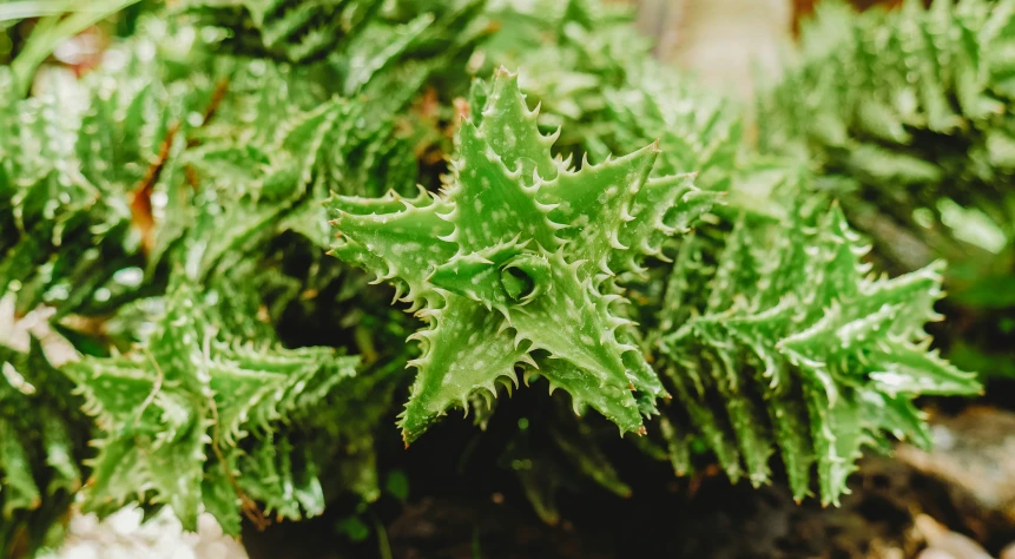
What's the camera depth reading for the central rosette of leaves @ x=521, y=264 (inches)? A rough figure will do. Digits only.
8
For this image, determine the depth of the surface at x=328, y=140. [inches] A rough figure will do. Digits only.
11
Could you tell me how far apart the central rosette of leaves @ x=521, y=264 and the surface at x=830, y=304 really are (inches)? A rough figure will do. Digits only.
5
